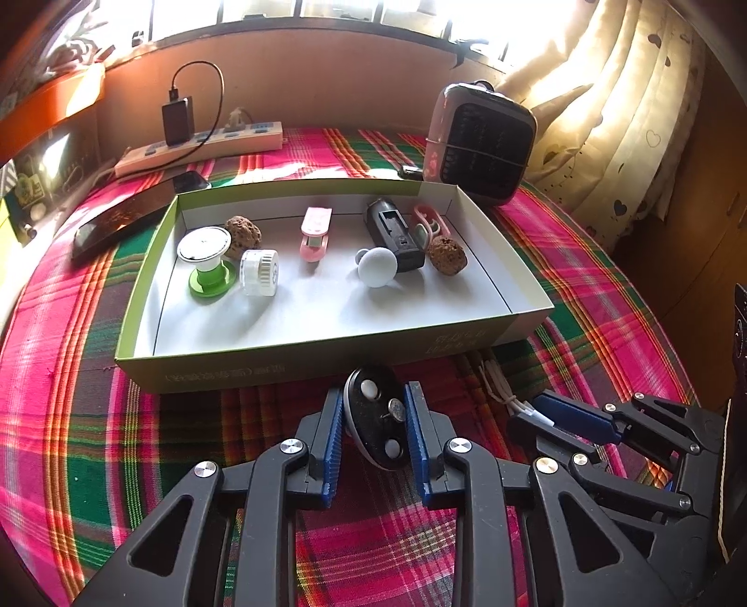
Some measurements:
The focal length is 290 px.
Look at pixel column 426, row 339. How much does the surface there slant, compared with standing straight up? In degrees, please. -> 1
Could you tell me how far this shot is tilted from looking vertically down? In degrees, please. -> 42
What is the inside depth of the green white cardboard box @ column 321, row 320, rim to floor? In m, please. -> 0.03
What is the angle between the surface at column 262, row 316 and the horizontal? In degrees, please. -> 1
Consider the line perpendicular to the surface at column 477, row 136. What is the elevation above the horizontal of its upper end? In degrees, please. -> 7
